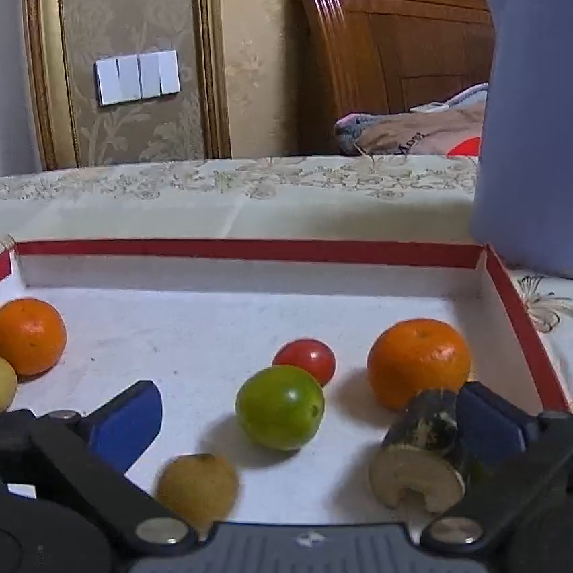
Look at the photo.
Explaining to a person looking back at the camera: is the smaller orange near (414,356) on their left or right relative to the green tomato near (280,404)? left
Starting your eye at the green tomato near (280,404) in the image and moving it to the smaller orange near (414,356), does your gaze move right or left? right
